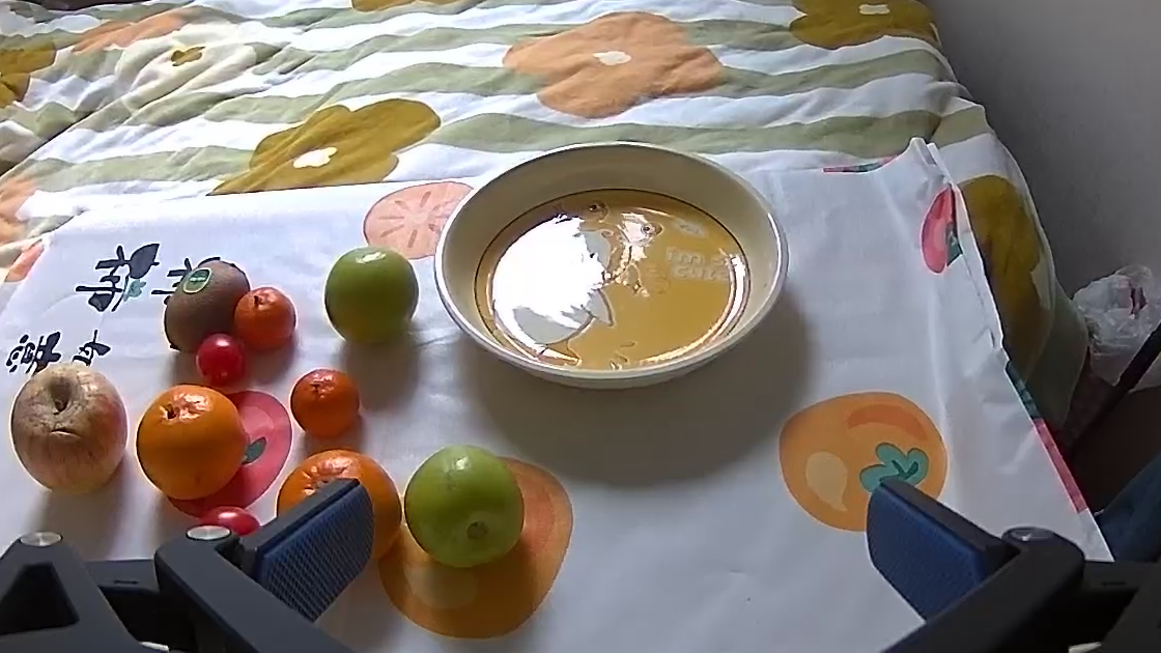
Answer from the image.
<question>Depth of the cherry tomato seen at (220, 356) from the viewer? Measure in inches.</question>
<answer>15.8 in</answer>
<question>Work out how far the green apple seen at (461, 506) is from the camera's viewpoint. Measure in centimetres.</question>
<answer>31.2 cm</answer>
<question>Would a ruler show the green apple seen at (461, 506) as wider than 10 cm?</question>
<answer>No</answer>
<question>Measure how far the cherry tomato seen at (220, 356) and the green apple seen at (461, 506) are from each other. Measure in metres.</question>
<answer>0.193 m</answer>
